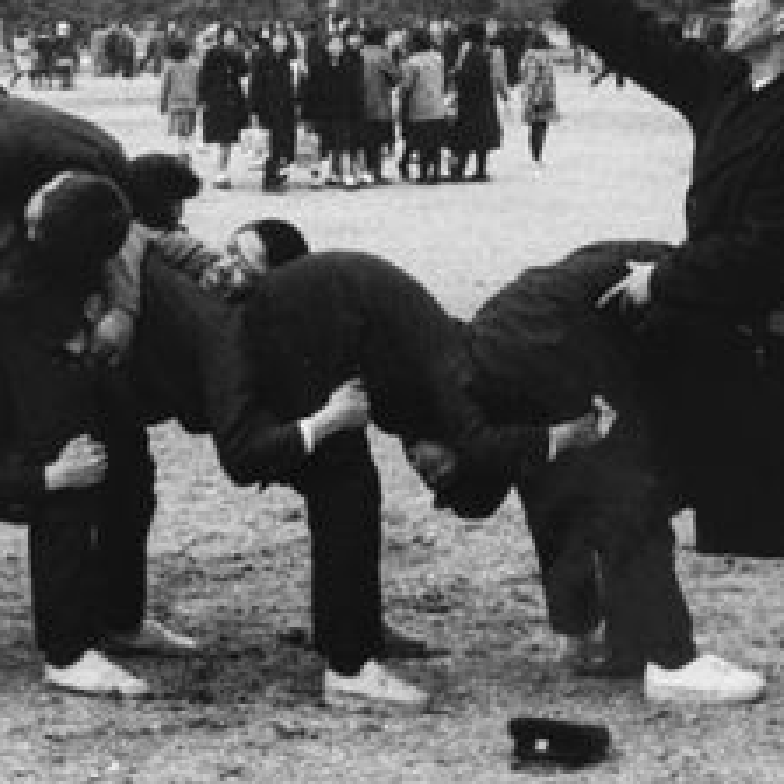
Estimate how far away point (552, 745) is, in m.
5.551
